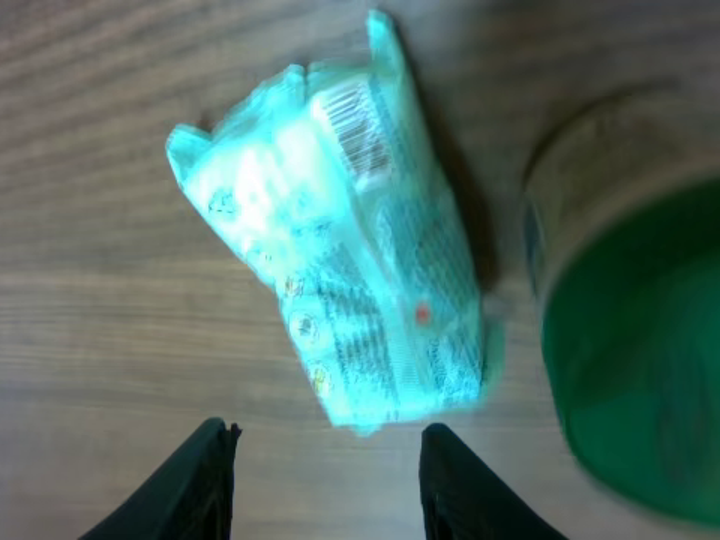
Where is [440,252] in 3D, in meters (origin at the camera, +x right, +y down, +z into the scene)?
(0.023, -0.005, 0.143)

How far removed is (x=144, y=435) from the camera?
261mm

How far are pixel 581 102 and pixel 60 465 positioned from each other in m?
0.339

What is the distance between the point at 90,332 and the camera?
22.5 cm

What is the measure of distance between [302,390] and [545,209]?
0.139 metres

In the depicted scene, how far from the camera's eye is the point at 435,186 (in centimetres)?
14.3

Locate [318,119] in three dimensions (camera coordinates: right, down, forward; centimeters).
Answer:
(-1.1, -3.9, 12.5)

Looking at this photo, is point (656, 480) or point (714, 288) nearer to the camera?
point (714, 288)

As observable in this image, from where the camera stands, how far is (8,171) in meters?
0.185

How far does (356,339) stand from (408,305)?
0.78 inches

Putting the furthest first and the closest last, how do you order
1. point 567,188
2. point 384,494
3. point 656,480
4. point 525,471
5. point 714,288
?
point 384,494
point 525,471
point 567,188
point 656,480
point 714,288

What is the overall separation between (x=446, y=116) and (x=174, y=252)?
0.116 metres

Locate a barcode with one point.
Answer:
(359,113)

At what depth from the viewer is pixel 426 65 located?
0.460 ft

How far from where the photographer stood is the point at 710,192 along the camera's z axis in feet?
0.264

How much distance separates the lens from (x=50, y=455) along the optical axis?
0.290 meters

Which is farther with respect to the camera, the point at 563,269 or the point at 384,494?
the point at 384,494

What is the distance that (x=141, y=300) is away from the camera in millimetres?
208
